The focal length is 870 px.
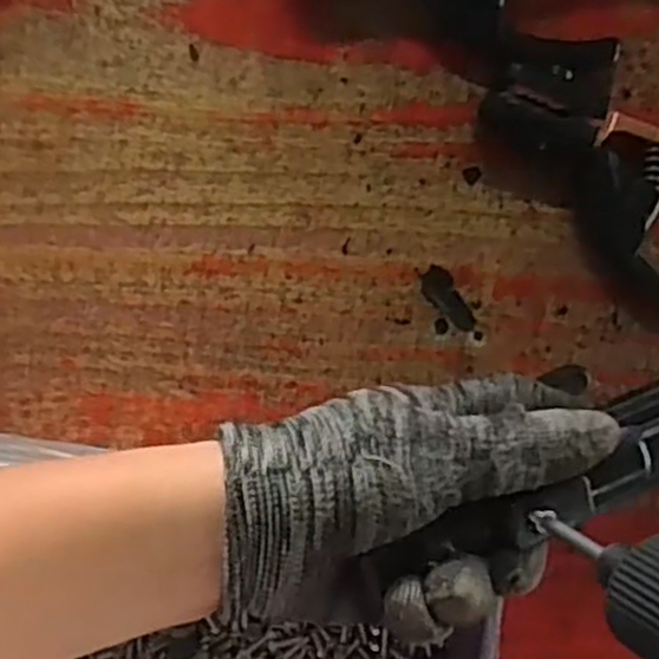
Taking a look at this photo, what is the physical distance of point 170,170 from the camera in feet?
1.118

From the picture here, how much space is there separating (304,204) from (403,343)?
6.8cm

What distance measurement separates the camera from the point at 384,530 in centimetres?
24.5

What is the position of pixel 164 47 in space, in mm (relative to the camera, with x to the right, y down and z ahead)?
(-63, -108, 339)

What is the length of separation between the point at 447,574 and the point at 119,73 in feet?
0.726

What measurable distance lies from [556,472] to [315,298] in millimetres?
130

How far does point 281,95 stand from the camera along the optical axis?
34.5 cm

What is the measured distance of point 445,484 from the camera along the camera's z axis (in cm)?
24.7

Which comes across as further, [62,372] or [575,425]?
[62,372]

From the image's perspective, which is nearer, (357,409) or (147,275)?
(357,409)

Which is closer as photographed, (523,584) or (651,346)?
(523,584)

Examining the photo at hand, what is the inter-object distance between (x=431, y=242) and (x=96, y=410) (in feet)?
0.490

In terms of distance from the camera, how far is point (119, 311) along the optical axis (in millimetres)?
341

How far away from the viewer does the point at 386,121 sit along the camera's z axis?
1.148ft

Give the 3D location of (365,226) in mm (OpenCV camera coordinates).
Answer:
(14, -41, 351)

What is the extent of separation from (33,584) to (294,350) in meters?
0.144

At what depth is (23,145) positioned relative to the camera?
0.333 meters

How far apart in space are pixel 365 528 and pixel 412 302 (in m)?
0.134

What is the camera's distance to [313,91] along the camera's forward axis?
0.346m

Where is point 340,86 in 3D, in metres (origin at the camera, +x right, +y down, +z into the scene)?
(0.004, -0.095, 0.347)

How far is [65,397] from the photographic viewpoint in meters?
0.339
